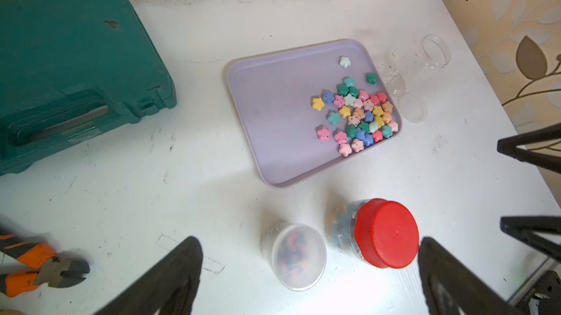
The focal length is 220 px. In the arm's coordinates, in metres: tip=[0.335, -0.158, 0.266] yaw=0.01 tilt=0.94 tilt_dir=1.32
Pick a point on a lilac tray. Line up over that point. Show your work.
Lilac tray: at (269, 100)
Where the gripper would land: (253, 237)
Error right in the image ≈ 0.005 m
Error up in the image ≈ 0.204 m
Image right, in the arm's axes = (cos(yaw), sin(yaw)) = (cos(0.01), sin(0.01)) = (1.000, 0.010)
Image up, in the arm's axes = (-sin(yaw), cos(yaw)) = (-0.010, 1.000)
Move = error right · image right + error up · image up = 0.005 · (1.000, 0.010) + 0.204 · (-0.010, 1.000) = (0.003, 0.204) m
New position = tip + move = (0.335, -0.158) + (0.003, 0.204) = (0.338, 0.046) m
Distance to move = √(0.003² + 0.204²) = 0.204 m
Lined up already (within 0.02 m)? 0.204 ≥ 0.02, so no
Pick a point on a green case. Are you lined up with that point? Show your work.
Green case: at (67, 50)
Where the gripper would land: (253, 237)
Error right in the image ≈ -0.248 m
Error up in the image ≈ 0.196 m
Image right, in the arm's axes = (cos(yaw), sin(yaw)) = (cos(0.01), sin(0.01)) = (1.000, 0.010)
Image up, in the arm's axes = (-sin(yaw), cos(yaw)) = (-0.010, 1.000)
Move = error right · image right + error up · image up = -0.248 · (1.000, 0.010) + 0.196 · (-0.010, 1.000) = (-0.250, 0.194) m
New position = tip + move = (0.335, -0.158) + (-0.250, 0.194) = (0.085, 0.036) m
Distance to move = √((-0.250)² + 0.194²) = 0.316 m
Lined up (within 0.02 m)? 0.316 ≥ 0.02, so no
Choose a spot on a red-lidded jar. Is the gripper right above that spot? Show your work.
Red-lidded jar: at (384, 234)
Where the gripper would land: (253, 237)
Error right in the image ≈ 0.126 m
Error up in the image ≈ 0.004 m
Image right, in the arm's axes = (cos(yaw), sin(yaw)) = (cos(0.01), sin(0.01)) = (1.000, 0.010)
Image up, in the arm's axes = (-sin(yaw), cos(yaw)) = (-0.010, 1.000)
Move = error right · image right + error up · image up = 0.126 · (1.000, 0.010) + 0.004 · (-0.010, 1.000) = (0.126, 0.005) m
New position = tip + move = (0.335, -0.158) + (0.126, 0.005) = (0.461, -0.153) m
Distance to move = √(0.126² + 0.005²) = 0.126 m
Lined up (within 0.02 m)? 0.126 ≥ 0.02, so no
